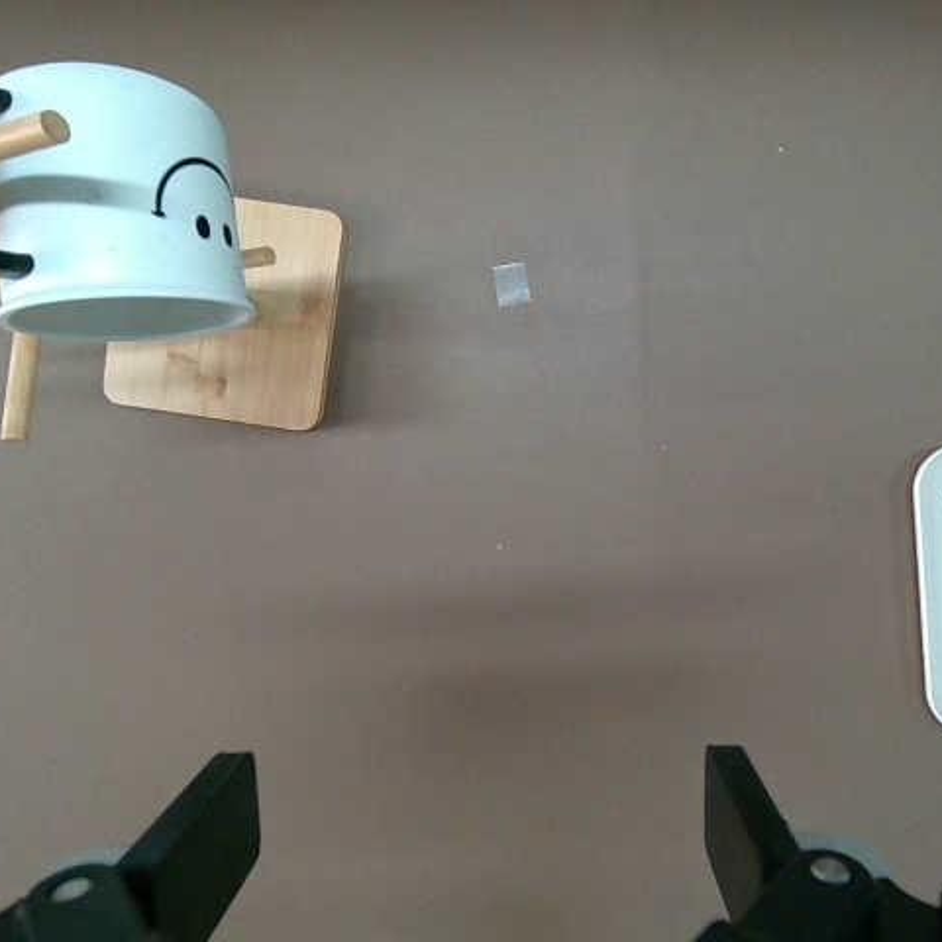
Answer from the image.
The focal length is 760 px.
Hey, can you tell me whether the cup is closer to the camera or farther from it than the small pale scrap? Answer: closer
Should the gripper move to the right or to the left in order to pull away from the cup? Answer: right
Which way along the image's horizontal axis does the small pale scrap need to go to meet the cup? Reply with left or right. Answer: left
